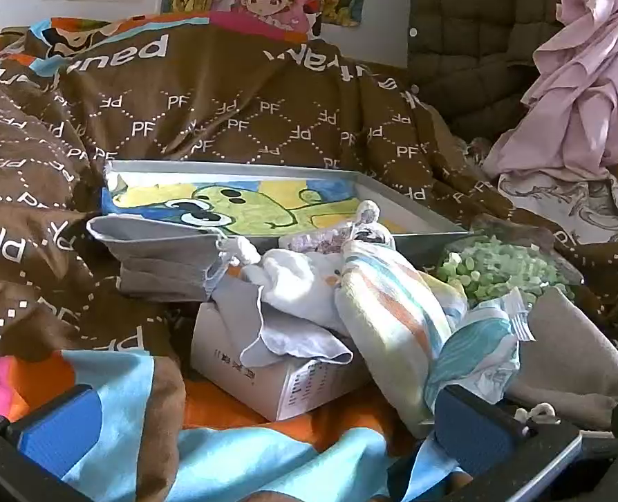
Prompt: Between pixel (545, 339) and the metal tray located at (262, 204), which is at greater depth?
Response: The metal tray located at (262, 204)

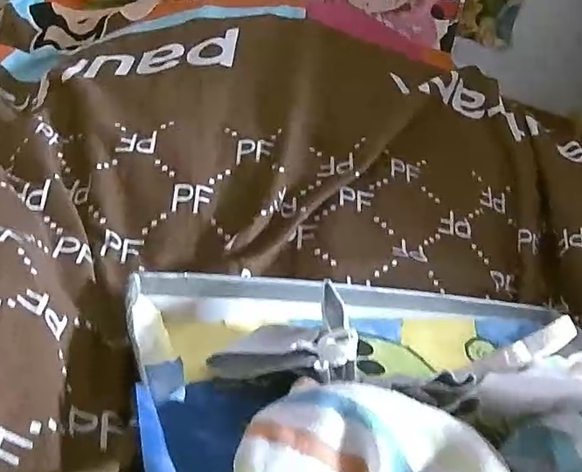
Prompt: Between pixel (85, 299) and pixel (217, 67), which is at greater depth?
Response: Pixel (217, 67)

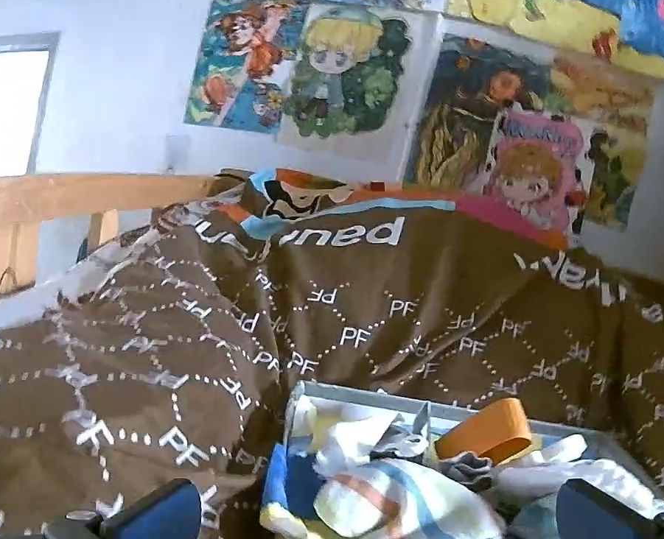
Prompt: Between pixel (142, 442) and pixel (572, 375), which is at greater depth?
Response: Pixel (572, 375)

